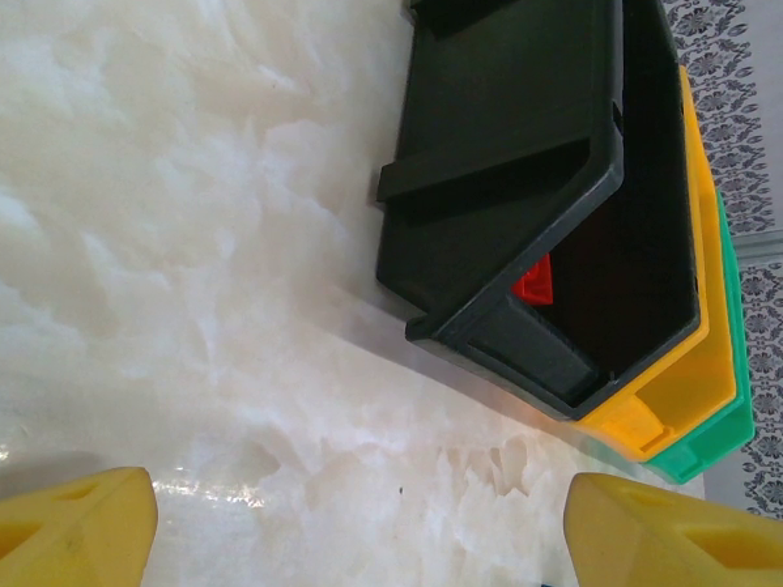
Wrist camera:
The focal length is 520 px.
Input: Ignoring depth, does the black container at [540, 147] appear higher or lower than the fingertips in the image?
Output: higher
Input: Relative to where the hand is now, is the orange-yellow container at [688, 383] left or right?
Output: right
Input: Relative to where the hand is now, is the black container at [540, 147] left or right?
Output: right
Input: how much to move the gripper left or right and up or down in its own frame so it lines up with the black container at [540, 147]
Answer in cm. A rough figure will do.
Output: right 5, up 5
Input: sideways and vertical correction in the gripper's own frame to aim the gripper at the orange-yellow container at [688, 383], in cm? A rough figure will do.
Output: right 19, down 10
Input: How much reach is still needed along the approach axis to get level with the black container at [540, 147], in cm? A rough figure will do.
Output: 7
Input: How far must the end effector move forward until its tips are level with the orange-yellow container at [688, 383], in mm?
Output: 181
